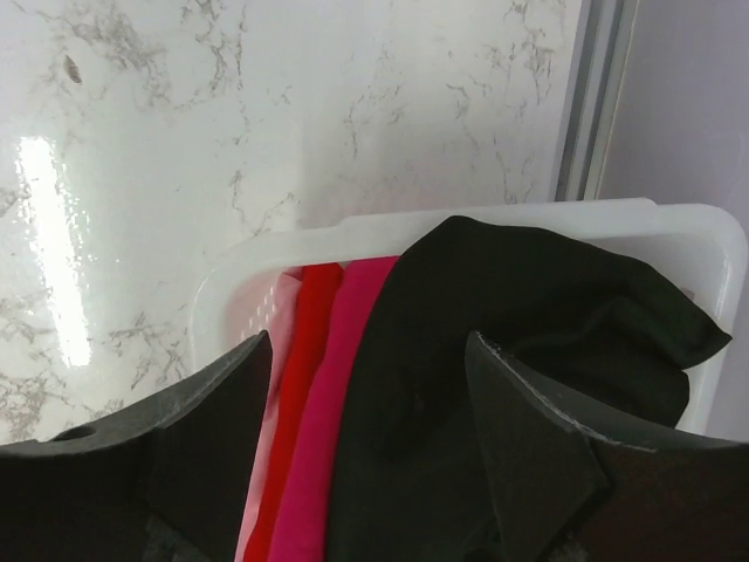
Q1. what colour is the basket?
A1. the basket is white.

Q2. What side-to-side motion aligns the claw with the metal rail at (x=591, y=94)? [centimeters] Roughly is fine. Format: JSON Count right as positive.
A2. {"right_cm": 15}

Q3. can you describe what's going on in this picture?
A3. a dark two-fingered gripper is held over a plastic basket with several pieces of fabric in it. the basket sits on a shiny, marble-patterned surface, with a metallic strip running along one side.

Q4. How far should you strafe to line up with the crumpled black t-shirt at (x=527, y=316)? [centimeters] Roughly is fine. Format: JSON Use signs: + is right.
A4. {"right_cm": 7}

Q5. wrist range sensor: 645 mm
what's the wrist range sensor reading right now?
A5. it's reading 645 mm.

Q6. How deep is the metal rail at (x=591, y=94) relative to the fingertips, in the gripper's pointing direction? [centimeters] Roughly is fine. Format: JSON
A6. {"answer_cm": 21}

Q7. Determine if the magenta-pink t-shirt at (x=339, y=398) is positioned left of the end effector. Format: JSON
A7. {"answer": true}

